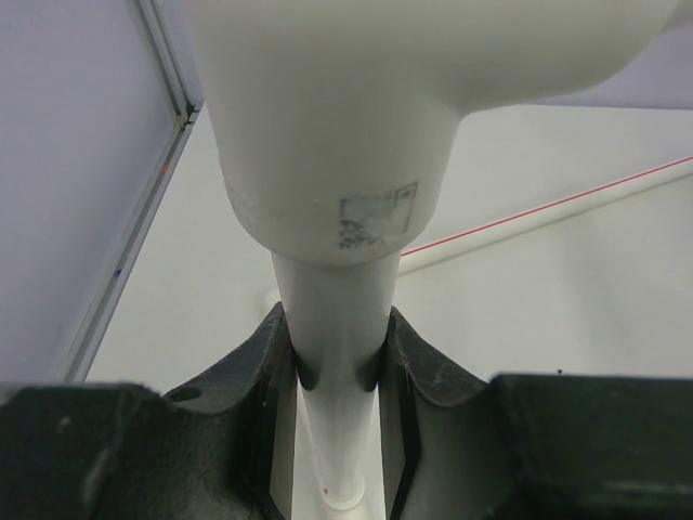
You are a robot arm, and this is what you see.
Let me know the depth of the spot at pixel 191,239. Measure in cm. A rough figure will do. Return JSON. -> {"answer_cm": 51}
The spot at pixel 498,171: less than 40 cm from camera? Return JSON. -> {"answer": false}
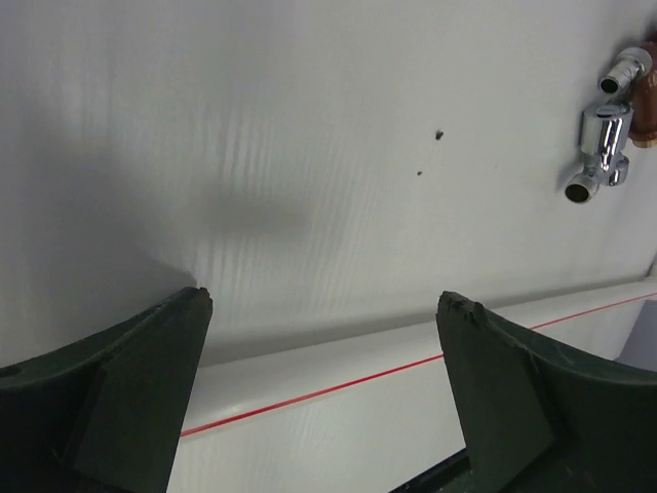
Let me know the depth of the spot at pixel 365,39. Measure in cm. A rough figure will do. Return JSON. -> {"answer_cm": 16}
The spot at pixel 327,27: less than 37 cm from camera? Return JSON. -> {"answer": true}
